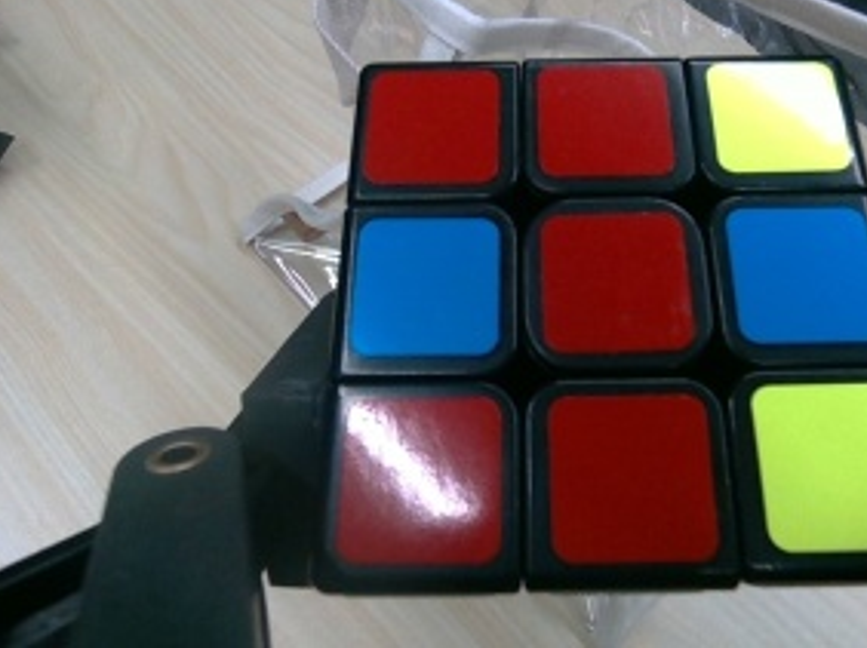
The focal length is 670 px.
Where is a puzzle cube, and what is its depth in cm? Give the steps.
Pixel: (625, 324)
Edges: (623, 63), (630, 588)
Size in the image = sqrt((630 - 623)^2 + (588 - 63)^2) = 525 px
Actual size: about 4.9 cm
Depth = focal length * actual size / size in the image = 670 * 4.9 / 525 = 6.3 cm
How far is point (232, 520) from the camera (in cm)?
5.5
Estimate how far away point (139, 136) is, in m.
0.35
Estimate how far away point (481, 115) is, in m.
0.07
